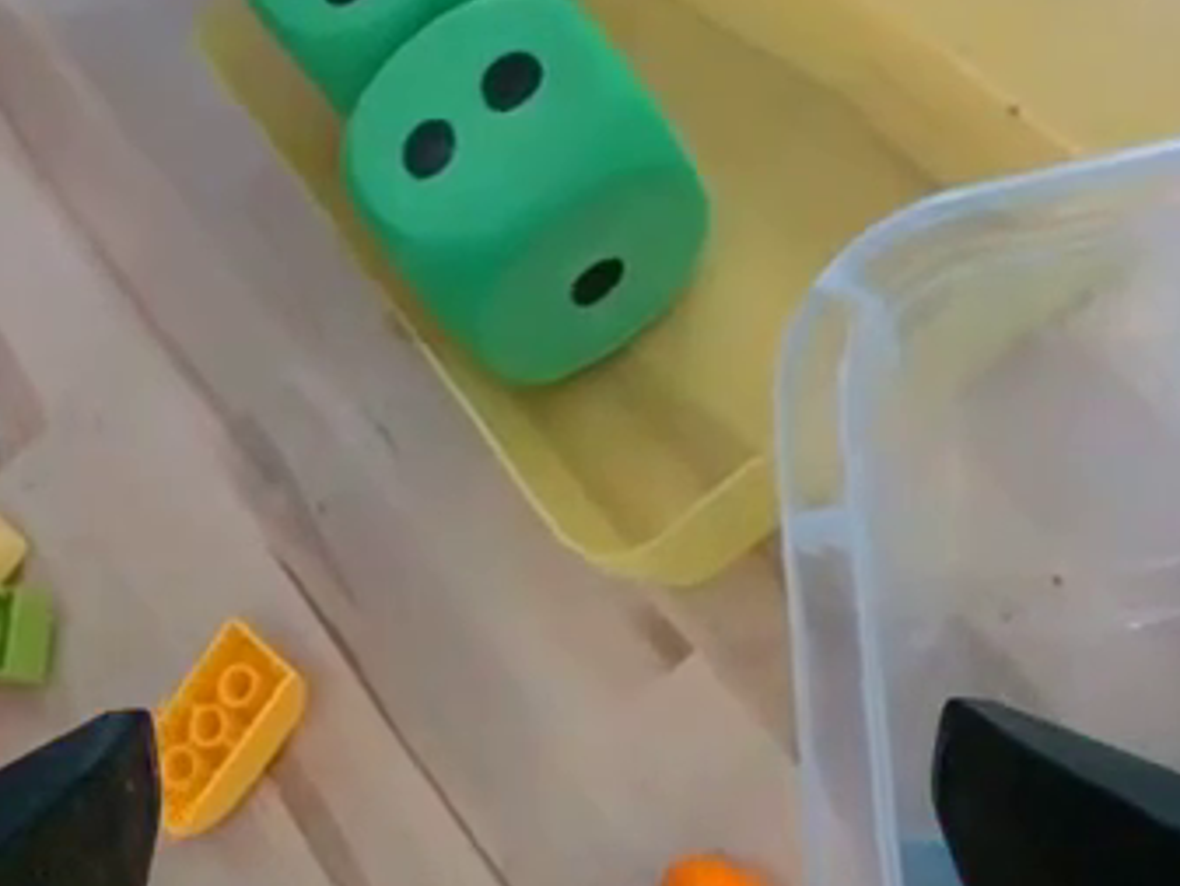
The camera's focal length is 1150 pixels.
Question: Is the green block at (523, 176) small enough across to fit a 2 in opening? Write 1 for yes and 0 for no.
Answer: 0

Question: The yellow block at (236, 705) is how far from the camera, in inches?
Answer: 14.1 in

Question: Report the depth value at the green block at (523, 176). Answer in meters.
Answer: 0.288 m

